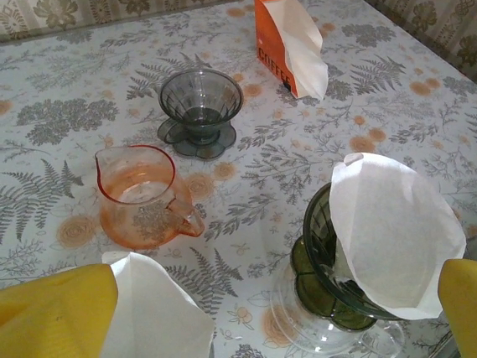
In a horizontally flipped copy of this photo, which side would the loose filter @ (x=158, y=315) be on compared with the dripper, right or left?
Right.
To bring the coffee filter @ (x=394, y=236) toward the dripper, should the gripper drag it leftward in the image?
Yes.
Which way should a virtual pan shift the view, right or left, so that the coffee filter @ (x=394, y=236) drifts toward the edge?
Left.
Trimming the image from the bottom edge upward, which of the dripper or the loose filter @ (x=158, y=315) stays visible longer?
The dripper.
